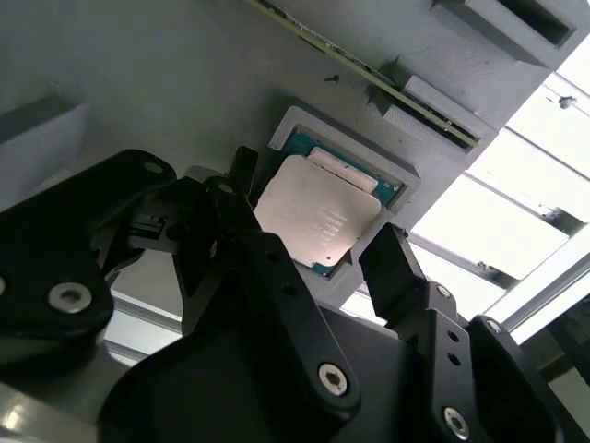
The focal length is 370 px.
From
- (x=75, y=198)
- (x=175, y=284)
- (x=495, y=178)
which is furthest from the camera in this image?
(x=175, y=284)

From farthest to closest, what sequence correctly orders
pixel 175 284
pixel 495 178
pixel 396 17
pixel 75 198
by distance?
1. pixel 175 284
2. pixel 495 178
3. pixel 396 17
4. pixel 75 198

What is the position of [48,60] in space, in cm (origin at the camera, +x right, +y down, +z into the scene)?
(-9.0, -5.8, 13.2)

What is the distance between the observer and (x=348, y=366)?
6.8 cm

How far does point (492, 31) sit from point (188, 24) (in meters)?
0.097

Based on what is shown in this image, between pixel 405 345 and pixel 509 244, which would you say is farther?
pixel 509 244

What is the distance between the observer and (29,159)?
0.399ft

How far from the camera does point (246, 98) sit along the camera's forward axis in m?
0.137

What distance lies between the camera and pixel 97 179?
3.54 inches

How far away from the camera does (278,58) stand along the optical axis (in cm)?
12.9

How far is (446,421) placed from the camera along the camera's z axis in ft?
0.213

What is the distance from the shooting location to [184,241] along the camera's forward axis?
0.107 metres

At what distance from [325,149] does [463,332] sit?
0.245 ft

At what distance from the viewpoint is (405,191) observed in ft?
0.460

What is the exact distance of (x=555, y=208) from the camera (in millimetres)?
165

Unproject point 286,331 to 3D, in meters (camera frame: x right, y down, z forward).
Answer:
(-0.001, 0.021, 0.069)

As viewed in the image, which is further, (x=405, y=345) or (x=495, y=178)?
(x=495, y=178)

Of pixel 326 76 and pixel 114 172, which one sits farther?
pixel 326 76

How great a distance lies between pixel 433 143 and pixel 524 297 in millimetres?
124

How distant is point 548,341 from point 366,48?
1676 mm

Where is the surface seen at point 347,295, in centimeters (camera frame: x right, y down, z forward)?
(2.7, 3.9, 18.7)

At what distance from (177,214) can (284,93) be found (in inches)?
2.49

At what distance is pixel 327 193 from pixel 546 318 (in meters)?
0.153
